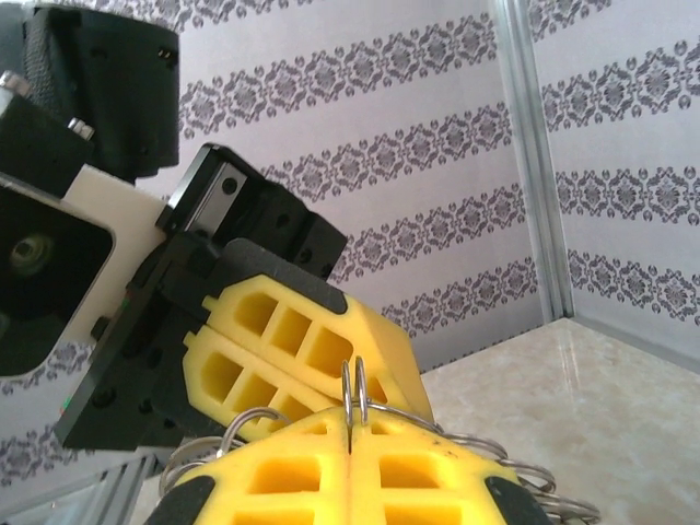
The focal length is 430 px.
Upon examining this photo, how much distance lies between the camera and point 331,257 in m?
0.183

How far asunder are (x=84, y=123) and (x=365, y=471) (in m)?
0.170

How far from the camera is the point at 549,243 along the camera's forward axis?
74.4 cm

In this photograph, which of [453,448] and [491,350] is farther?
[491,350]

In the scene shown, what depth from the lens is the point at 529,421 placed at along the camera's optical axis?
51.1cm

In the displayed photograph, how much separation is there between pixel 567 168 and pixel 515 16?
0.246m

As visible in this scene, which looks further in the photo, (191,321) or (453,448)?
(191,321)

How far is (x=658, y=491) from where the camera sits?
38.2 centimetres

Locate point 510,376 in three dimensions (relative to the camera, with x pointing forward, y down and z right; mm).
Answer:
(609, 156, 227)

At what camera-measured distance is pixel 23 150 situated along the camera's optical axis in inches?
3.49

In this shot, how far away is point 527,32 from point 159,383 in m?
0.739

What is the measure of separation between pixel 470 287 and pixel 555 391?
24.0cm

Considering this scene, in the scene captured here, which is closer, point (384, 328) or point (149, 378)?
point (384, 328)

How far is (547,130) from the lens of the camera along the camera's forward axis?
689 millimetres

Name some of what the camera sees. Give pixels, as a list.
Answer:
- double-wire ring (353,393)

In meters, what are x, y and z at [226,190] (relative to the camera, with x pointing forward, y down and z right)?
(0.150, -0.027, -0.043)

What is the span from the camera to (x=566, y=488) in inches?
16.14

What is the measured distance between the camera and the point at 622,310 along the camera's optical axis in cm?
65.3
